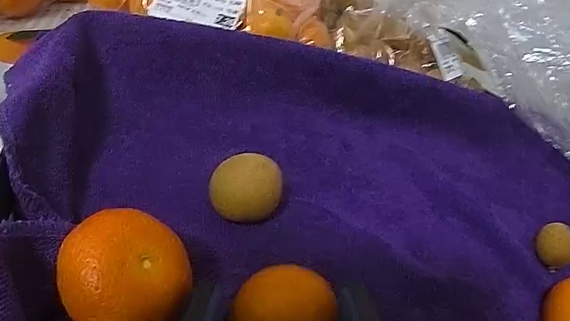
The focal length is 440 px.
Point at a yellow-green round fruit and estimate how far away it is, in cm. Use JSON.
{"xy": [246, 185], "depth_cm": 16.0}
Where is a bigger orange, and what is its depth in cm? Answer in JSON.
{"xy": [122, 274], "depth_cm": 11.0}
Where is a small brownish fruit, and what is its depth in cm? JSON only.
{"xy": [556, 245], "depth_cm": 20.0}
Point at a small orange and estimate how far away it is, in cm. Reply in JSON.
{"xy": [283, 320], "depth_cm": 11.3}
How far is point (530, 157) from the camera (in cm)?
25.8
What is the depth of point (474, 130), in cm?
25.8
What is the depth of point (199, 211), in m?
0.169
